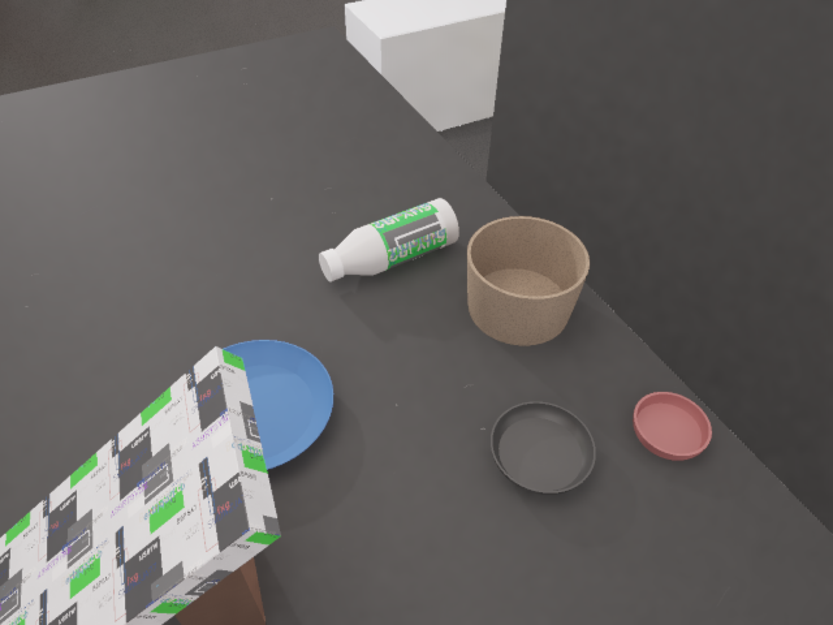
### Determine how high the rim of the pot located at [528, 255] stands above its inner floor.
~6.2 cm

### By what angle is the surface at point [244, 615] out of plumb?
~0°

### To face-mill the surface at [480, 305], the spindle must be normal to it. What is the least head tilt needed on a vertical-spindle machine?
~85°

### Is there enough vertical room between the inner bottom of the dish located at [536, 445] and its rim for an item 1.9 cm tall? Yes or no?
No

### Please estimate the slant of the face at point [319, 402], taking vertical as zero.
~56°

